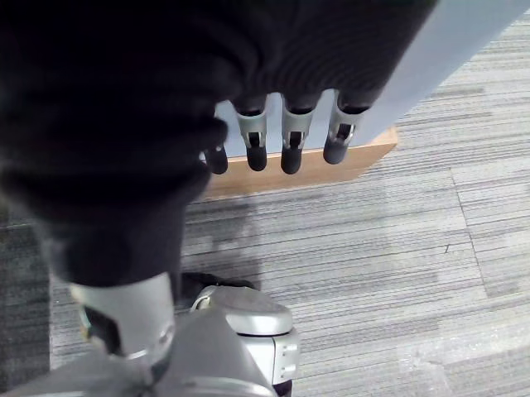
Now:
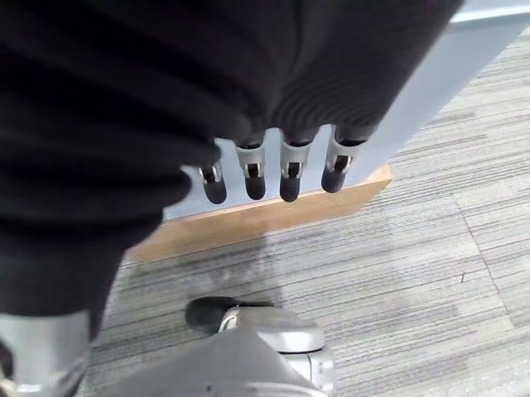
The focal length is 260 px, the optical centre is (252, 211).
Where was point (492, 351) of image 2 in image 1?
[463, 316]
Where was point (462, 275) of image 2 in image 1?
[447, 245]
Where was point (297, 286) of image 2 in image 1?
[291, 244]
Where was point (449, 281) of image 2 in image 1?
[433, 251]
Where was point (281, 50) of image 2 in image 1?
on the gripper
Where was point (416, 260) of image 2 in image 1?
[406, 228]
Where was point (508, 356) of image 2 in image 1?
[477, 322]
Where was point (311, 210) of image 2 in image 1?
[314, 170]
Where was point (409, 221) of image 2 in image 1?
[405, 191]
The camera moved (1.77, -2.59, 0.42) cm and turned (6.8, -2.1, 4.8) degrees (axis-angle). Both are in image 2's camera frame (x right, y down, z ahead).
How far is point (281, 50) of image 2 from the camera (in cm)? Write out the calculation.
Same point in image 1: it moves with the camera, so can't triangulate
Depth by eye ≈ 6.2 cm
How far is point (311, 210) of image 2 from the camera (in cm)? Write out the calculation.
Same point in image 1: (314, 170)
Lens distortion: small
Corrected for the turn = (314, 170) rotated by (-6.8, 2.1, -4.8) degrees = (321, 196)
Parallax in y = 196 - 210 = -14 px
Pixels from centre = 196 - 211 = -15 px
Depth = (focal length * move down - pixels from centre * move ahead) / parallax = (260 * (-2.59) - (-15) * 0.42) / (-14) = (-673.4 - (-6.3)) / (-14) = -667.1 / (-14) = 47.6 cm
